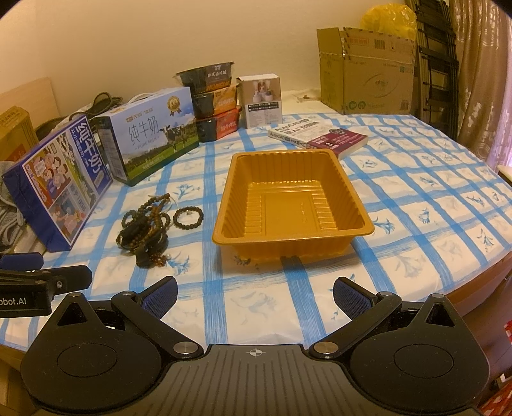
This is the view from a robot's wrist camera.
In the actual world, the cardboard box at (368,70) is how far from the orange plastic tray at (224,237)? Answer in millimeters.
roughly 941 mm
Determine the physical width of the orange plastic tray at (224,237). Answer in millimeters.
It measures about 211 mm.
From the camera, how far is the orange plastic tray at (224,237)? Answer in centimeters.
Roughly 31 cm.
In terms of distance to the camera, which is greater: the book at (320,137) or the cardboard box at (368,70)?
The cardboard box is deeper.
